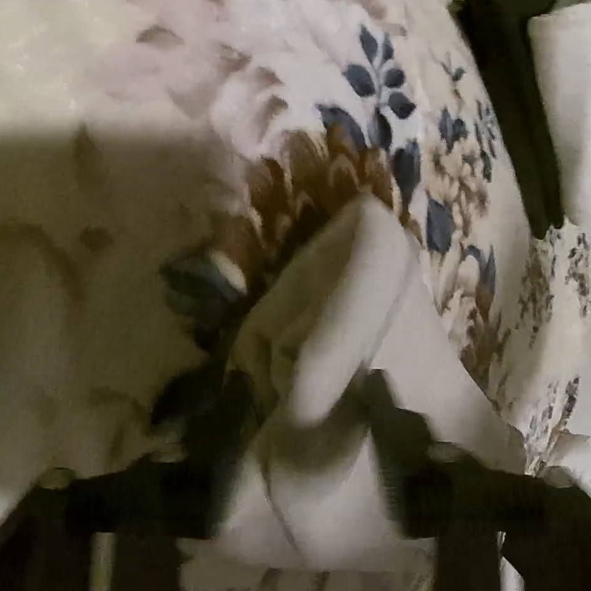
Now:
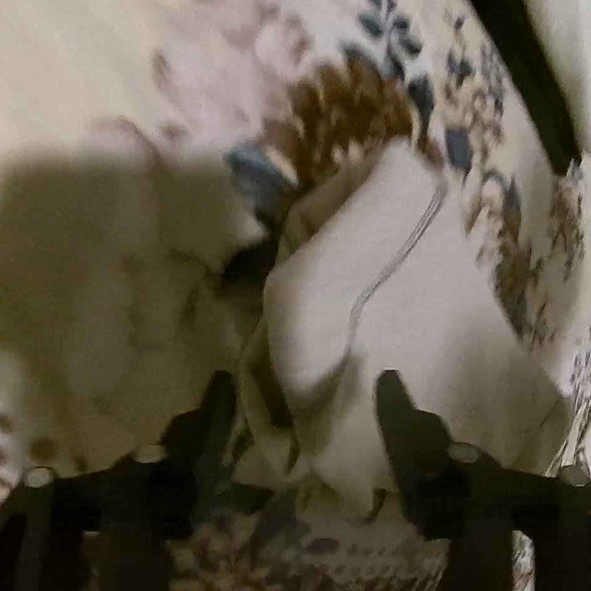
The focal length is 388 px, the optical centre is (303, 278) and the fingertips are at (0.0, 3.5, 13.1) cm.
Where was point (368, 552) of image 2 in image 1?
out of view
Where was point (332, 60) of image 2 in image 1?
[307, 132]
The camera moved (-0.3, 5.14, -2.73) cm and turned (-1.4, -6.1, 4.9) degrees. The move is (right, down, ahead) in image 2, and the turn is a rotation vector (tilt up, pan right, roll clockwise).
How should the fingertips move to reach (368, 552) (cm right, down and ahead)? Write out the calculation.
Same point in image 1: out of view, so can't triangulate
Estimated depth ~ 22.6 cm
Right of the camera ~ 4.7 cm
Down from the camera ~ 19.8 cm
From the fingertips = (right, down, depth) - fingertips = (4.7, 19.8, 22.6) - (0.0, 3.5, 13.1) = (4.7, 16.3, 9.5) cm
Would closing now pinch that exact spot? no
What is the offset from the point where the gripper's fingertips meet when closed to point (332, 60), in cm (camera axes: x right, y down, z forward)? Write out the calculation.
Same point in image 1: (307, 132)
Lens distortion: too large to triangulate
Estimated depth ~ 20.5 cm
Right of the camera ~ 1.8 cm
Down from the camera ~ -13.0 cm
From the fingertips = (right, down, depth) - fingertips = (1.8, -13.0, 20.5) - (0.0, 3.5, 13.1) = (1.8, -16.5, 7.4) cm
Would closing now pinch that exact spot? no
